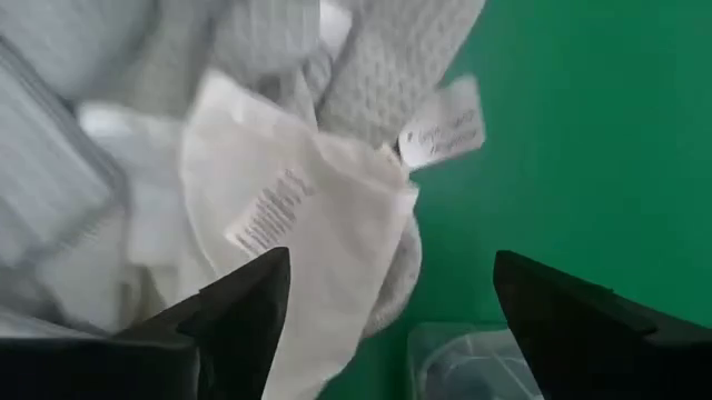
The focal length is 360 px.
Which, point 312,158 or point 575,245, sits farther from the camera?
point 575,245

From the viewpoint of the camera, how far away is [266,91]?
14.7 centimetres

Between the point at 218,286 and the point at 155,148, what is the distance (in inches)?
3.35

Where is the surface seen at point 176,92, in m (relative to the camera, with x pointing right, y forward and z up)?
(-0.068, 0.131, 0.040)

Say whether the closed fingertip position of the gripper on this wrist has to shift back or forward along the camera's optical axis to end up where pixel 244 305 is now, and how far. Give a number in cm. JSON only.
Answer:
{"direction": "back", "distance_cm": 3.6}

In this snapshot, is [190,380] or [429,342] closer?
[190,380]

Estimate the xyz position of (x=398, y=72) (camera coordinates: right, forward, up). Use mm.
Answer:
(17, 159, 57)

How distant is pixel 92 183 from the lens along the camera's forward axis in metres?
0.138

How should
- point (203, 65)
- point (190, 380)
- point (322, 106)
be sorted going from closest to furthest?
1. point (190, 380)
2. point (203, 65)
3. point (322, 106)

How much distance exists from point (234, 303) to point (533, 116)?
0.181 metres

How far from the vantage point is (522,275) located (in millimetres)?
90

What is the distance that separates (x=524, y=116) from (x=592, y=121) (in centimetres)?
3.8

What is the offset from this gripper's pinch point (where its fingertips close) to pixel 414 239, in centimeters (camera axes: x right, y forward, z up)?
(1.8, 8.2, -0.1)

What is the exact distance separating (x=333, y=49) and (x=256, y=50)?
0.036 m

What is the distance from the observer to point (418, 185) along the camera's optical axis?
0.637 feet

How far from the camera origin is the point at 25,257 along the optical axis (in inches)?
5.39

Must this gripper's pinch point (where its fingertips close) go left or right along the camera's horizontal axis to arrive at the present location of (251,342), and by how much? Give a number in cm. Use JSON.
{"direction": "left", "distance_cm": 3.4}

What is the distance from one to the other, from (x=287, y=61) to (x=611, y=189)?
0.184m

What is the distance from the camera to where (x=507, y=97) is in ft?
0.618

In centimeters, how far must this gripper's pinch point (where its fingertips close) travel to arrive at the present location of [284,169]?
5.4

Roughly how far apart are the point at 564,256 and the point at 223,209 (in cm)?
18.5

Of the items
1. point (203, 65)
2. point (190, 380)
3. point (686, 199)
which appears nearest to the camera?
point (190, 380)

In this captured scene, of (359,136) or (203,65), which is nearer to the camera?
(203,65)

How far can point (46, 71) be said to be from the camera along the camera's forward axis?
134 mm

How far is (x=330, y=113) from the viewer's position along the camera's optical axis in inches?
6.33

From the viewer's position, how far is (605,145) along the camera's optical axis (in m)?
0.194

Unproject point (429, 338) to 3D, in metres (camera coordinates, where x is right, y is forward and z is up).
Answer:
(0.038, 0.197, -0.075)
